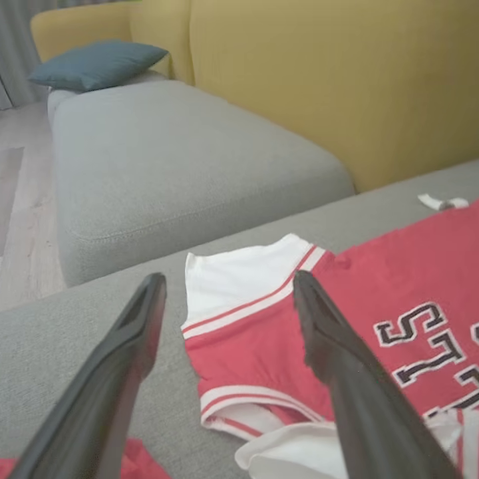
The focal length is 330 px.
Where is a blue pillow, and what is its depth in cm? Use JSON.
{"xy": [98, 65], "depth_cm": 134.0}
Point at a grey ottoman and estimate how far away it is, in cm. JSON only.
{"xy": [181, 170], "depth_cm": 59.1}
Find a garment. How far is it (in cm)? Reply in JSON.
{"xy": [465, 295], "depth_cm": 27.5}
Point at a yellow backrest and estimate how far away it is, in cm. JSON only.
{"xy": [382, 75], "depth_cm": 55.5}
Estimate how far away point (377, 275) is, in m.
0.304
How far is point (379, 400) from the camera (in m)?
0.062
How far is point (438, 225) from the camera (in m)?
0.356
